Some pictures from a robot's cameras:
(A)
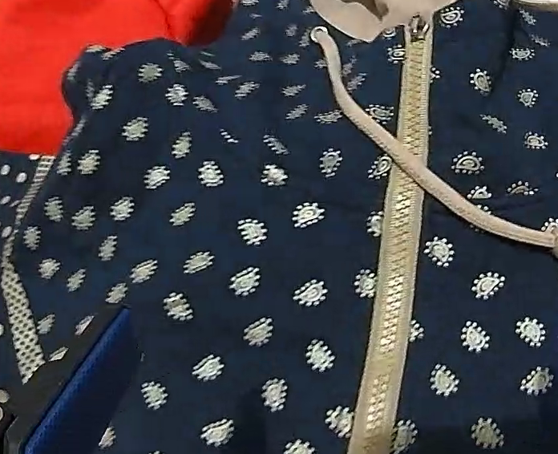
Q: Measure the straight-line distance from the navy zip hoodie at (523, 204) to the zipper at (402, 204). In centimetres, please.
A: It's about 4.7 cm.
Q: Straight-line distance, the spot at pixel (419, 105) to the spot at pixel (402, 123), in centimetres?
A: The distance is about 1.1 cm.
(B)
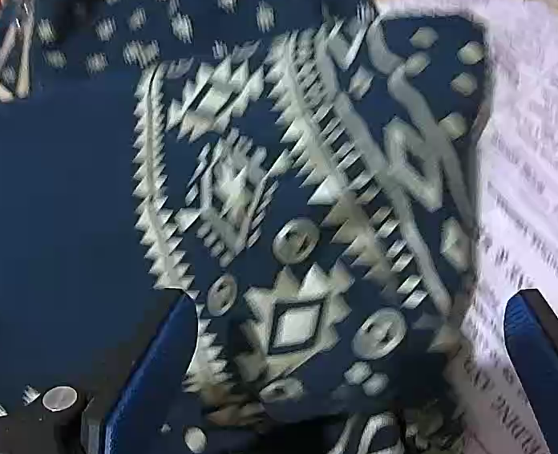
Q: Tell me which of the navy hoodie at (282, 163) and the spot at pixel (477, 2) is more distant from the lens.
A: The spot at pixel (477, 2) is further away.
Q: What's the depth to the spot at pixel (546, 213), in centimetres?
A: Maybe 15.2 cm.
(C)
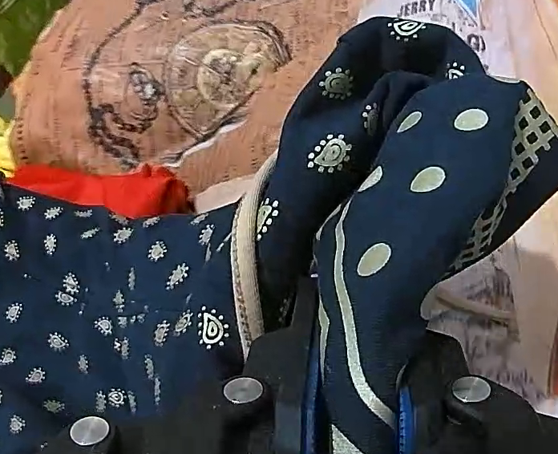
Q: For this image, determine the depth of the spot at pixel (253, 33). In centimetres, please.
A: Looks like 46.4 cm.
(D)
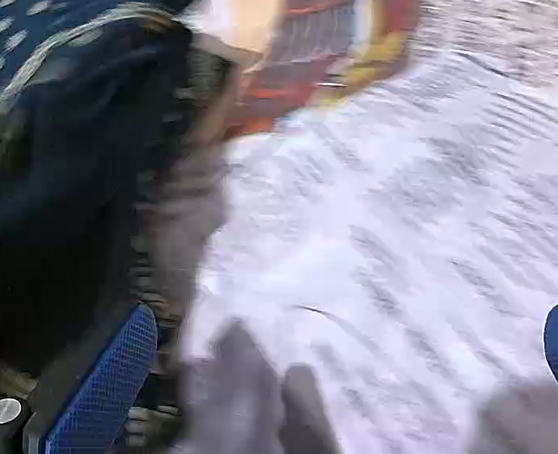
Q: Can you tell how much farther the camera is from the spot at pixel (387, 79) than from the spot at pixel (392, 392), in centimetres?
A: About 8.9 cm further away.
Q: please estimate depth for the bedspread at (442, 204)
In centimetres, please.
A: It's about 18.3 cm away.
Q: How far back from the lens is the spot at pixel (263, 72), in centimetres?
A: 28.8 cm, roughly.
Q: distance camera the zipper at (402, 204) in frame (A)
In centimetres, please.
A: 18.8 cm from the camera.
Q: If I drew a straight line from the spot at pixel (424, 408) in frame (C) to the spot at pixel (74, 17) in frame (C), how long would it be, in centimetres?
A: It's about 59.3 cm.
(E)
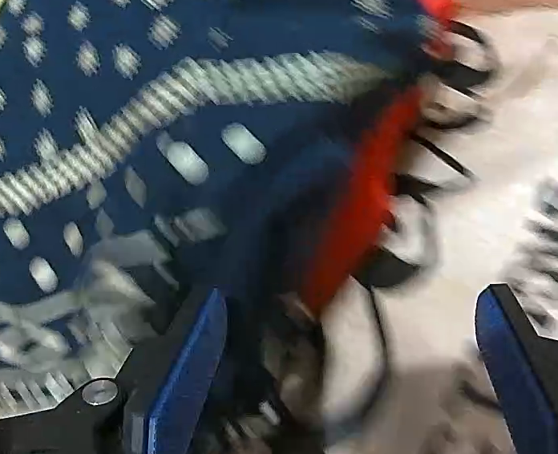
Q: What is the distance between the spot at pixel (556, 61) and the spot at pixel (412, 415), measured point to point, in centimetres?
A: approx 15.0 cm
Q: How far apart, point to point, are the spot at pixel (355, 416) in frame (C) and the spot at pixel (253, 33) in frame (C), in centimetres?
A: Roughly 44.4 cm in a straight line.
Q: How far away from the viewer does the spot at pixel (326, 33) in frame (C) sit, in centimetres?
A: Around 40.4 cm.
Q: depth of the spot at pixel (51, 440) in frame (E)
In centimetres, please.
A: Around 7.2 cm.
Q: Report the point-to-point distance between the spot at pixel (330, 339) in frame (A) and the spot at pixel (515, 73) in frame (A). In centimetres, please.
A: I'd say 14.1 cm.
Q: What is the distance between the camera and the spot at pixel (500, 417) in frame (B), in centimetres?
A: Close to 13.3 cm.
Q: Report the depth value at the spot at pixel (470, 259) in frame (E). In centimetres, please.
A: Roughly 14.2 cm.
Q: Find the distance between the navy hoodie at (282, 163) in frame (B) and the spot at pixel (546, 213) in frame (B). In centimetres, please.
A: I get 9.3 cm.
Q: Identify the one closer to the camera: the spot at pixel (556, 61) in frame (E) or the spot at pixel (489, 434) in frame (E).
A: The spot at pixel (489, 434) in frame (E) is closer to the camera.
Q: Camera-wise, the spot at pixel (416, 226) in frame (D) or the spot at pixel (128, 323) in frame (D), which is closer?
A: The spot at pixel (128, 323) in frame (D) sits closer.
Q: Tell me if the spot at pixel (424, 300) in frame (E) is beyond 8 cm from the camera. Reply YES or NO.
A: YES.
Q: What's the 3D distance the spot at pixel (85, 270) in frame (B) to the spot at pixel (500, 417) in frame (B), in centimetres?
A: Around 16.4 cm, point to point.
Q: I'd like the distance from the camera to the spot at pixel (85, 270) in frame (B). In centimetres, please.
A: Depth: 19.6 cm.
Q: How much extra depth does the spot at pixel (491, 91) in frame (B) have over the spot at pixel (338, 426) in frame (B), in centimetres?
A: That's about 3.9 cm.
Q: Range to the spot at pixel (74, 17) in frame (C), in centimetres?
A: Close to 52.3 cm.
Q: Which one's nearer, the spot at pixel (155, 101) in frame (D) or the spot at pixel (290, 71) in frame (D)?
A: The spot at pixel (155, 101) in frame (D) is in front.
